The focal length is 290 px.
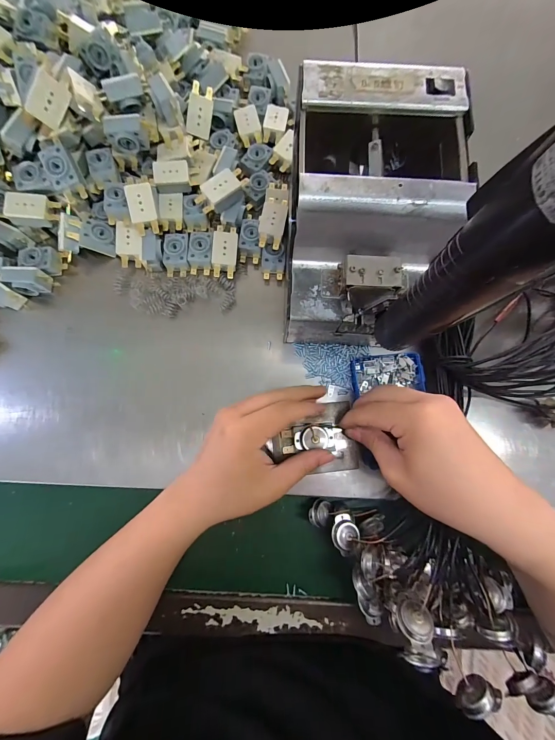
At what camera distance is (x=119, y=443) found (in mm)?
306

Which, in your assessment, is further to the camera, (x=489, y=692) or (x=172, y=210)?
(x=172, y=210)

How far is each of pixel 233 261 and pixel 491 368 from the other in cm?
27.8

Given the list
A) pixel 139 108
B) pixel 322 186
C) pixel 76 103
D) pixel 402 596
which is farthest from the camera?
pixel 139 108

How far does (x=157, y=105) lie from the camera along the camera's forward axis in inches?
11.81

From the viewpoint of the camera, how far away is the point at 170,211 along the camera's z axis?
32.9 cm

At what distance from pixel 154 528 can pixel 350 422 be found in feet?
0.63

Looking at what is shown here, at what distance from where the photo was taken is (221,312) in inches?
12.94

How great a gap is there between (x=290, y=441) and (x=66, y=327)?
277mm

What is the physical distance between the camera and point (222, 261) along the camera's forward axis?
0.32 m

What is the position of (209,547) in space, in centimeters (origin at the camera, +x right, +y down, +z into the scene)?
(-7.1, 18.6, 30.7)

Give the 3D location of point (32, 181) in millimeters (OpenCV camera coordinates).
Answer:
(-258, -199, 308)

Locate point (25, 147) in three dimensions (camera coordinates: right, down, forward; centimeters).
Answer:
(-25.9, -22.9, 30.1)

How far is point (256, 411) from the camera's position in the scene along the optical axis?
240mm

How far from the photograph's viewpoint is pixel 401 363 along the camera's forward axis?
0.31 m

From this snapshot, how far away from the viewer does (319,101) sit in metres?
0.21

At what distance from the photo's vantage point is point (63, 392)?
1.026ft

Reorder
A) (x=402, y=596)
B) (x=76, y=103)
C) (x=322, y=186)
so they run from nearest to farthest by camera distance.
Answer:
(x=322, y=186) → (x=402, y=596) → (x=76, y=103)

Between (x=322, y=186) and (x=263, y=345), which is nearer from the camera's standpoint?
(x=322, y=186)

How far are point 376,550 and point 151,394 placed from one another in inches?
10.46

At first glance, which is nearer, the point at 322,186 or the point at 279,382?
the point at 322,186

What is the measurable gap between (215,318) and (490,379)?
0.28 m

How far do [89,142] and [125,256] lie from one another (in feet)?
0.44
